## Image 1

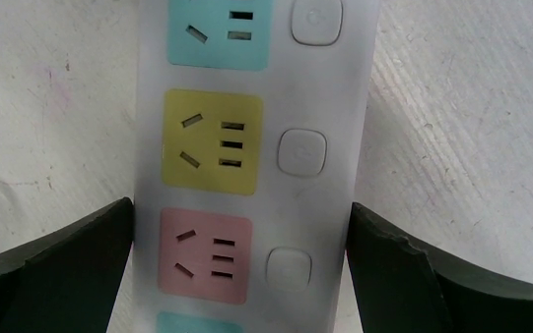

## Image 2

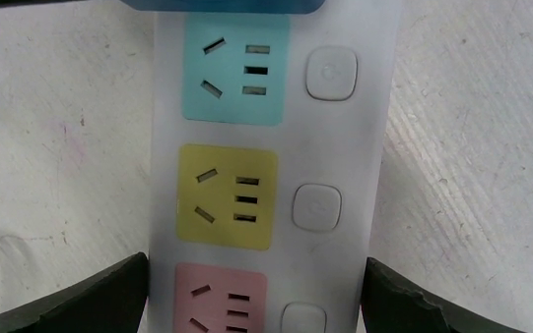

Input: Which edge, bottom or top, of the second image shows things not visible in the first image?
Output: Top
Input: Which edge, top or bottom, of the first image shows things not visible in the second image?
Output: Bottom
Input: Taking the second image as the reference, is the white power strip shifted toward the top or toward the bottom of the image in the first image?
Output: Toward the top
